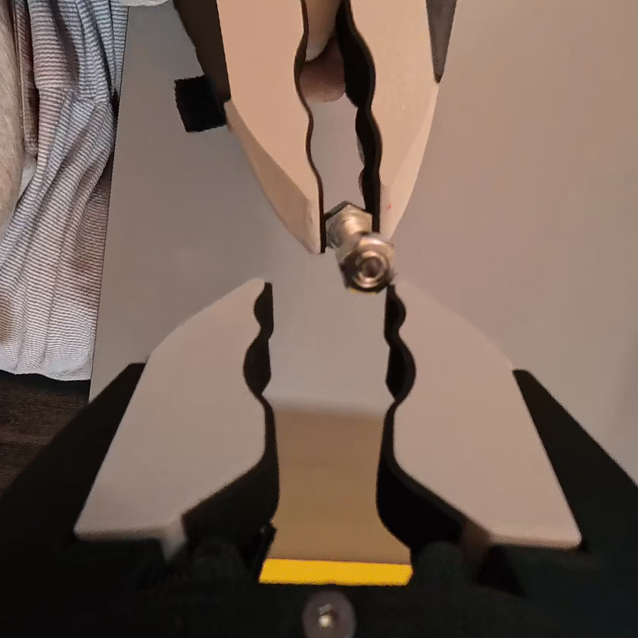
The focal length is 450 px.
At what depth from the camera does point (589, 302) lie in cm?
35.9

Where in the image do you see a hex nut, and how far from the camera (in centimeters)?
[343, 218], 15.0 centimeters

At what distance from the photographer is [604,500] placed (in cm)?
6.8

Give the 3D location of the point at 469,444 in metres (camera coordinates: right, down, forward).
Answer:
(0.026, 0.022, 0.077)

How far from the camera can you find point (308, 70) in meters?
0.191

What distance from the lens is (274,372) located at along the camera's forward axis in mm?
341

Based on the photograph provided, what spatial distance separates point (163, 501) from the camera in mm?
68

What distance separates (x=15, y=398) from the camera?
3.431ft

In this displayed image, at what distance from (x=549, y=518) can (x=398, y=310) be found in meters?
0.061

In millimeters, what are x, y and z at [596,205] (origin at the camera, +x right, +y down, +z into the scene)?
(215, -88, 338)

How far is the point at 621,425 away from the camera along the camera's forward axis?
15.62 inches

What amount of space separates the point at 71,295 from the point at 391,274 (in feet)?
1.071

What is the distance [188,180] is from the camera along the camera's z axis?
0.975 ft
